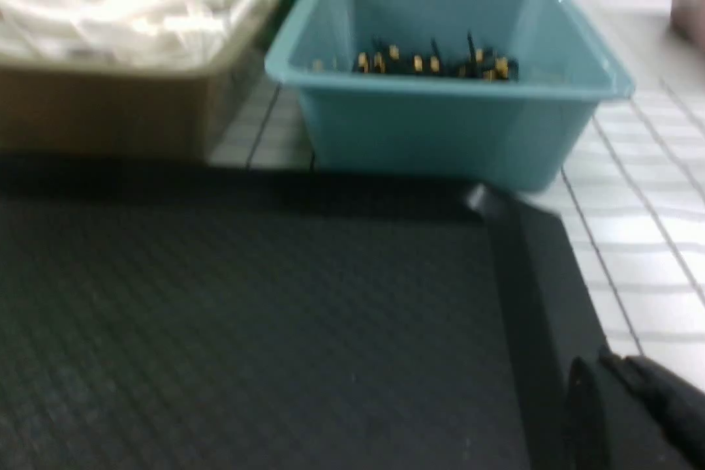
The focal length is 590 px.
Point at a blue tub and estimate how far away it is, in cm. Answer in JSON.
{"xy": [491, 132], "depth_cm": 39.3}
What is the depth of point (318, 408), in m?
0.27
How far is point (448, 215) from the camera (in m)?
0.41
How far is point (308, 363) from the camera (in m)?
0.29
